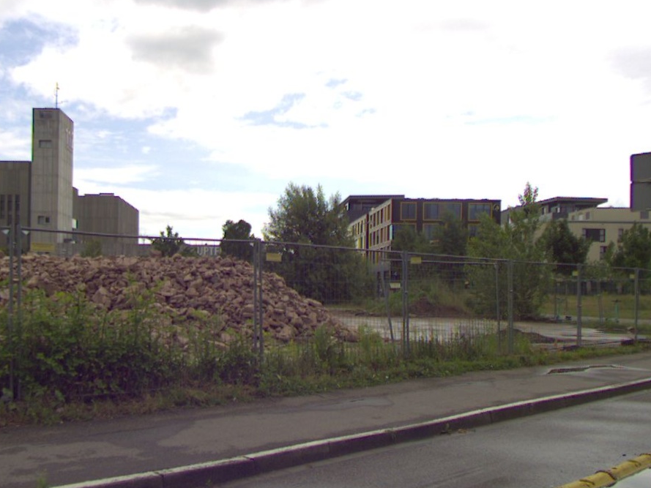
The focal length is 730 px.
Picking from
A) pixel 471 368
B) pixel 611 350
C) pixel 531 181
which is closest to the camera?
pixel 471 368

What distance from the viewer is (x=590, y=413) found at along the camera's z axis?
989 centimetres

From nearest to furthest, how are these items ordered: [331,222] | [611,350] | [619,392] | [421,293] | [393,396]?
[393,396] → [619,392] → [611,350] → [421,293] → [331,222]

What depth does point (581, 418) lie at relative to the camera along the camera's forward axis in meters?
9.59

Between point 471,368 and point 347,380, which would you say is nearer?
point 347,380

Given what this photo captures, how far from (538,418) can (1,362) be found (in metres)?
6.49

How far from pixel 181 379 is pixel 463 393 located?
13.0ft

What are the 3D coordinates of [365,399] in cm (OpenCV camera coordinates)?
(51, 198, 969)

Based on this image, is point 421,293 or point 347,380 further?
point 421,293

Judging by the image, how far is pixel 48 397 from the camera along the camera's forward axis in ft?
24.5

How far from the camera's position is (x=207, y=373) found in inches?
364

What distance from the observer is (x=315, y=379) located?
404 inches

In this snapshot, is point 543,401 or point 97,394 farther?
point 543,401

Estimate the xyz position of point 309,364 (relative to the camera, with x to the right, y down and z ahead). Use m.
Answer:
(-0.25, 1.70, 10.61)

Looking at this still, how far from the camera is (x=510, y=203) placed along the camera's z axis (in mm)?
37255

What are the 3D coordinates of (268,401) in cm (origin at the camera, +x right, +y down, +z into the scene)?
(-72, 189, 899)

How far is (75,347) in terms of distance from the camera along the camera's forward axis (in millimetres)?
8023

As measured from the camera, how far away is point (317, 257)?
169 ft

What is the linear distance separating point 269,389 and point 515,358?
21.6 ft

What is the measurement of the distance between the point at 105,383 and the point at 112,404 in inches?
12.5

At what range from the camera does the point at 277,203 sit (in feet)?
176

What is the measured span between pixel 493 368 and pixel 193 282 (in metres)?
8.15

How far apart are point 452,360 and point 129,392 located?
6.55 meters
